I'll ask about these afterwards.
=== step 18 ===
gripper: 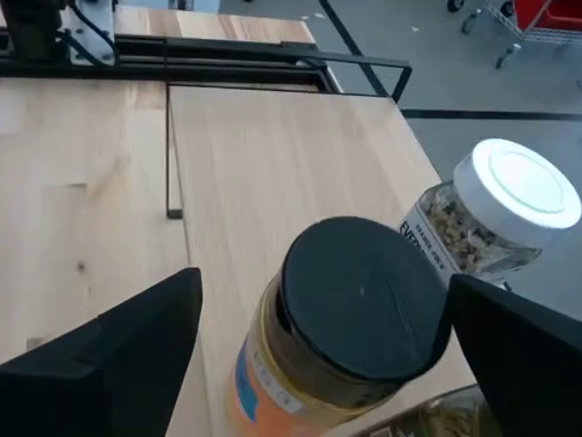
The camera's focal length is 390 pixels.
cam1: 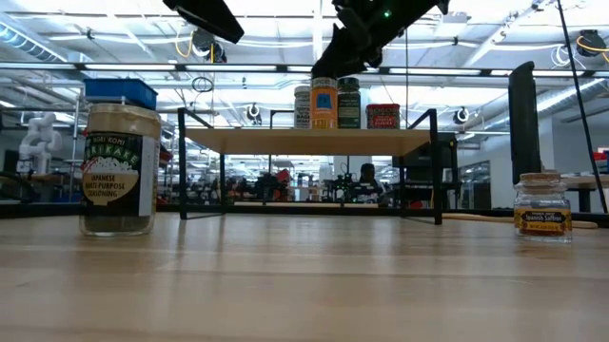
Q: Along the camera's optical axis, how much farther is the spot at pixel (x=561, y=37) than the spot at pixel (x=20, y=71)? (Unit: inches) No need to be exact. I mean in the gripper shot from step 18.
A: 86 in
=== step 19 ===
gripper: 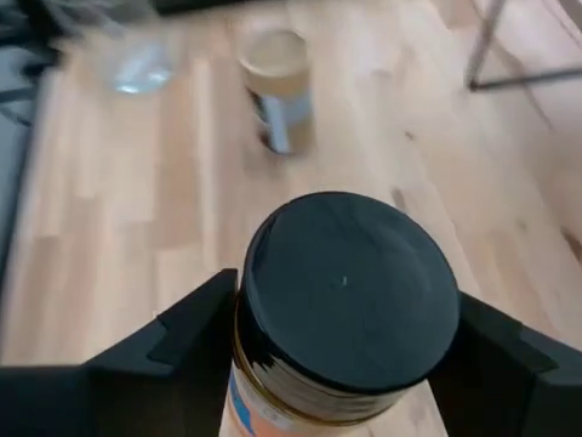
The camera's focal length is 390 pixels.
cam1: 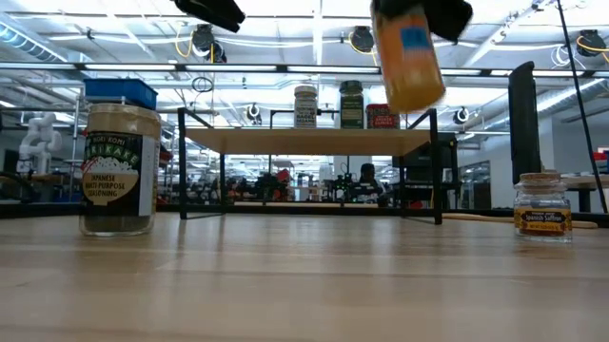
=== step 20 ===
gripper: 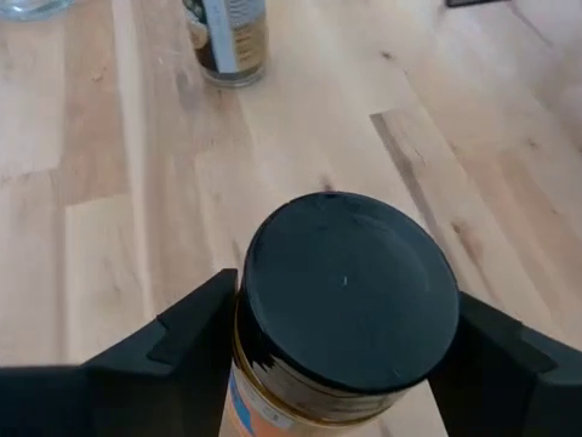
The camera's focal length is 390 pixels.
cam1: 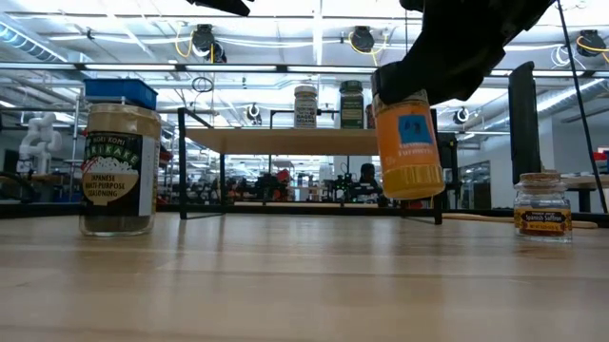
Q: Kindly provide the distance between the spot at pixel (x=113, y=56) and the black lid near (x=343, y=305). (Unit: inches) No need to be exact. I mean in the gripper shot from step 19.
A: 18 in
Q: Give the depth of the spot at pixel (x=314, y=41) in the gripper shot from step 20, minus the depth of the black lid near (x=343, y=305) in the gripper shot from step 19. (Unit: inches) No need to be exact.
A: 10 in
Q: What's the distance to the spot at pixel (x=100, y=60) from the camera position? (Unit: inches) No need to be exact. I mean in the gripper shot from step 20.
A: 13 in
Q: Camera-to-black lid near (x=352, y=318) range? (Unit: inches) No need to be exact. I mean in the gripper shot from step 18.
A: 4 in
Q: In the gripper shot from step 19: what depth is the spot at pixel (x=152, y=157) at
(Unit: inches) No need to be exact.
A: 16 in
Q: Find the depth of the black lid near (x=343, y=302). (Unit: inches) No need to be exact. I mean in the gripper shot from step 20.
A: 3 in
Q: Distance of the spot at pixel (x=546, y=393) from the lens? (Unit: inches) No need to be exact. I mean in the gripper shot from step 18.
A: 3 in
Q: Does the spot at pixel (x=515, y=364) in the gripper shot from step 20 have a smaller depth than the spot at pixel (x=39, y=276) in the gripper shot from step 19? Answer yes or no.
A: yes
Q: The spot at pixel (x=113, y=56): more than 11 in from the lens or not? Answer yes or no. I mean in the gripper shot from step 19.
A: yes
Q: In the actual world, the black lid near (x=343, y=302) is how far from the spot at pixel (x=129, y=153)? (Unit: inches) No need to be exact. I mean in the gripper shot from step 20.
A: 10 in
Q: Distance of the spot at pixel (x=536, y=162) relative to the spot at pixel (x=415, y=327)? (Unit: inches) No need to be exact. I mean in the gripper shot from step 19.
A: 15 in
